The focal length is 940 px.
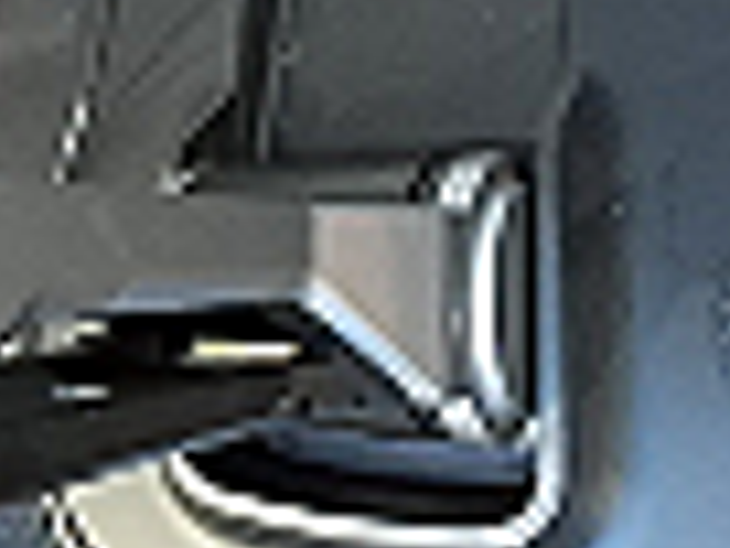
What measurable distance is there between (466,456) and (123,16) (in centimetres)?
34.5

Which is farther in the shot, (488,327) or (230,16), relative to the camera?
(230,16)

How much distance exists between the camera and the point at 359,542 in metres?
0.475

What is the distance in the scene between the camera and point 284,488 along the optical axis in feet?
1.629

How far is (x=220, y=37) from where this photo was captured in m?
0.549

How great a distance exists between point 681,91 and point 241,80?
0.248 m

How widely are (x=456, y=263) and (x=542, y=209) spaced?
2.57 inches

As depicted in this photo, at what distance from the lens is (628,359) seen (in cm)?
42.9

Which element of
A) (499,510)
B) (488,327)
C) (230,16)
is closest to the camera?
(488,327)

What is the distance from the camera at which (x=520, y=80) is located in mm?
490

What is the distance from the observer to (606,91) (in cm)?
44.5

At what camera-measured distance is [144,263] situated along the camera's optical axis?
236 millimetres

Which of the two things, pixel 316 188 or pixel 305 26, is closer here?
pixel 316 188

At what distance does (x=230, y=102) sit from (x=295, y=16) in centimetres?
7.1

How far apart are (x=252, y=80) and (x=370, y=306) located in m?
0.264

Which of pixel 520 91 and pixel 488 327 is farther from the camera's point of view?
pixel 520 91

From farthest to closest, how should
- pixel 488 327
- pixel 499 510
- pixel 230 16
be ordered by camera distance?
1. pixel 230 16
2. pixel 499 510
3. pixel 488 327

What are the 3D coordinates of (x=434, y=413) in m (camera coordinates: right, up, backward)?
(0.028, -0.056, -0.386)

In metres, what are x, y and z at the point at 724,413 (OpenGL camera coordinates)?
(0.153, -0.059, -0.410)

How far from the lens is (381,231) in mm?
331

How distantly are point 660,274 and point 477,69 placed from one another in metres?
0.151

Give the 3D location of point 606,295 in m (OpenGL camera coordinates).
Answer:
(0.110, -0.009, -0.435)

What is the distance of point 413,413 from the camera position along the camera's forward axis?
0.393 meters
